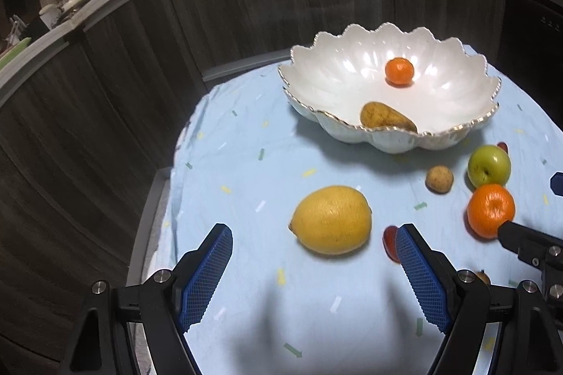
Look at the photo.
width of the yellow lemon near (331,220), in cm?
5.9 centimetres wide.
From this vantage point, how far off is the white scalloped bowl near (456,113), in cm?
Approximately 27.8 centimetres.
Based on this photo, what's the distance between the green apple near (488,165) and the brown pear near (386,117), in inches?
roughly 4.4 inches
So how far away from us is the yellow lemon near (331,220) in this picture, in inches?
Looks like 6.6 inches.
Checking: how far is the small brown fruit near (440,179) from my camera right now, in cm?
About 20.9 centimetres.
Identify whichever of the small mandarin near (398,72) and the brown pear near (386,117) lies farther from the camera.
The small mandarin is farther.
